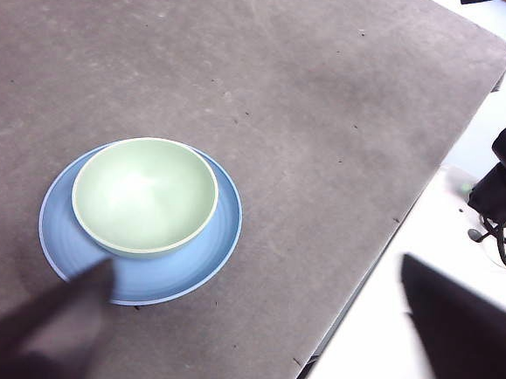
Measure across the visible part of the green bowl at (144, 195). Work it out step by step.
Physical size ≈ 14.2 cm
Edges: (82, 227), (208, 164)
Size in the image = sqrt((208 - 82)^2 + (227 - 164)^2) = 141 px
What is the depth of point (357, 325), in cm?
40.9
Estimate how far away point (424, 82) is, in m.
0.706
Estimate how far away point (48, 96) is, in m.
0.520
